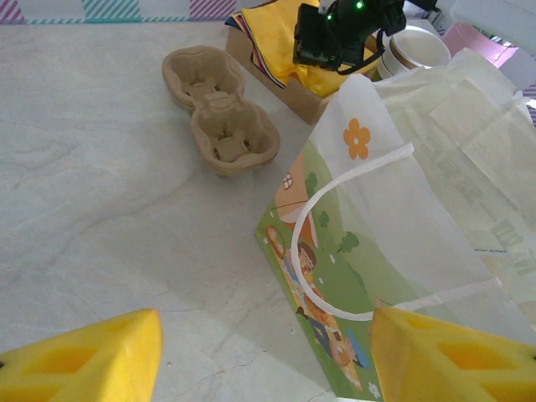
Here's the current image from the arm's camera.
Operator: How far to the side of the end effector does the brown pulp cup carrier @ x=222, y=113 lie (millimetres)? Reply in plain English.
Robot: Seen from the wrist camera, the brown pulp cup carrier @ x=222, y=113 is offset from the fingertips by 54 millimetres to the left.
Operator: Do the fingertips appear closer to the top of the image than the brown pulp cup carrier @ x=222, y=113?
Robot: No.
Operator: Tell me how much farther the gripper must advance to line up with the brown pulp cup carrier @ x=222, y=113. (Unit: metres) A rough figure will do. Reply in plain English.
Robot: Ignoring sideways offset, the brown pulp cup carrier @ x=222, y=113 is ahead of the fingertips along the gripper's pointing direction by 0.38 metres.
